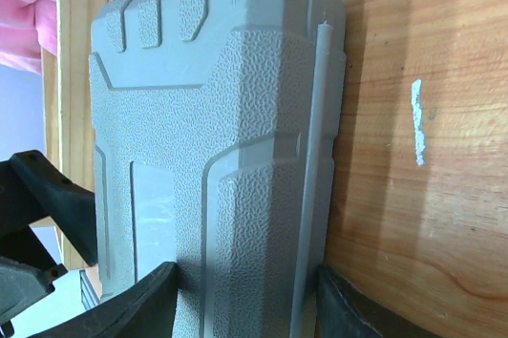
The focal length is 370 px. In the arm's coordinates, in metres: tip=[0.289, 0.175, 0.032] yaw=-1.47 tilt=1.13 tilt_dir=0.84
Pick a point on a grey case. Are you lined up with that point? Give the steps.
Grey case: at (218, 90)
Spot straight below the gripper: (249, 272)
Gap right in the picture ≈ 0.016 m, after correcting for the viewing angle (in raw pixels, the point is left of the landing spot)
Gap up in the picture ≈ 0.065 m
Picture right, in the arm's axes = (cos(yaw), sin(yaw)) = (cos(-1.47), sin(-1.47)) = (0.101, -0.995)
Picture up, in the arm's axes = (-sin(yaw), cos(yaw)) = (0.995, 0.101)
Move = gap right · picture right + gap up · picture up = 0.016 · (0.101, -0.995) + 0.065 · (0.995, 0.101) = (0.066, -0.009) m
Goal = tip + move = (0.289, 0.175) + (0.066, -0.009) = (0.355, 0.166) m
Distance to move = √(0.066² + (-0.009)²) = 0.067 m
Lined up (within 0.02 m)? 0.067 ≥ 0.02, so no
